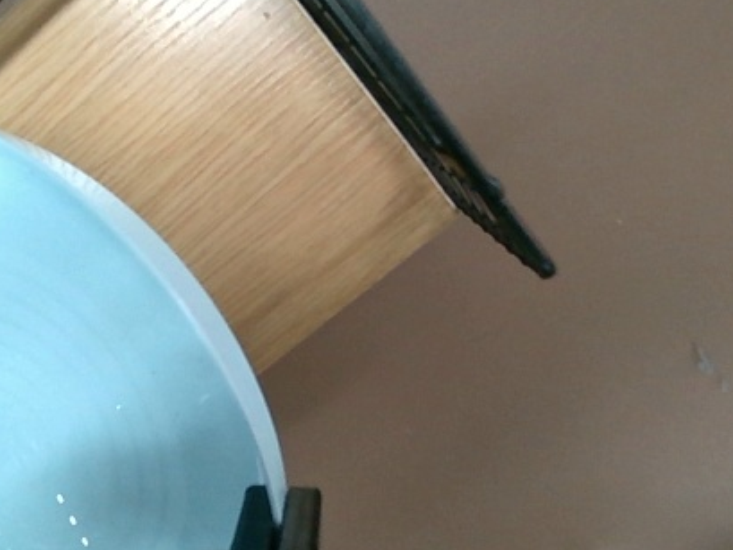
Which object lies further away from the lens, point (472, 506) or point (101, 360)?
Point (472, 506) lies farther out.
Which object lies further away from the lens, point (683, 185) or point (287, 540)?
Point (683, 185) lies farther out.
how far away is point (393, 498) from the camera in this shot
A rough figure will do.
The camera is 48 centimetres from point (393, 498).
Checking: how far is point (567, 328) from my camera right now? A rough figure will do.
46 centimetres from the camera.
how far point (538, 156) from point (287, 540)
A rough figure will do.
The distance is about 34 centimetres.
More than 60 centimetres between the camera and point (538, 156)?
no
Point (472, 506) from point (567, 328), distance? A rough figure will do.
About 14 centimetres, straight-line.
